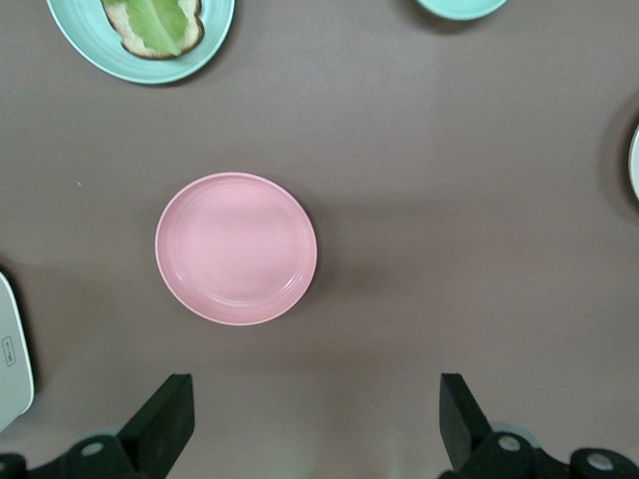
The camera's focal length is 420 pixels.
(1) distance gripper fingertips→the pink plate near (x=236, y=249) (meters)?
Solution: 0.398 meters, roughly.
